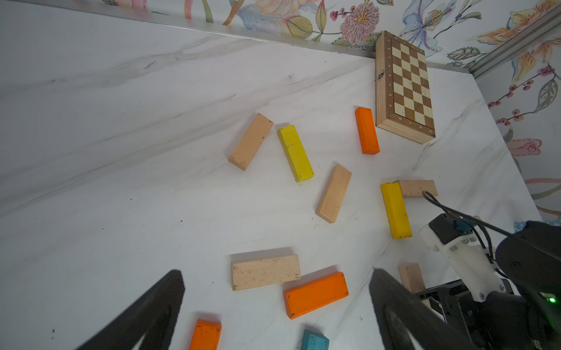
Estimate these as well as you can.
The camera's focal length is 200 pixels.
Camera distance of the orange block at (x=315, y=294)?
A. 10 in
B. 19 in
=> A
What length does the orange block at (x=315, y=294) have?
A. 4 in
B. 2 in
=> A
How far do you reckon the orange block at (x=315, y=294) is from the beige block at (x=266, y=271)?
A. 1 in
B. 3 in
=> B
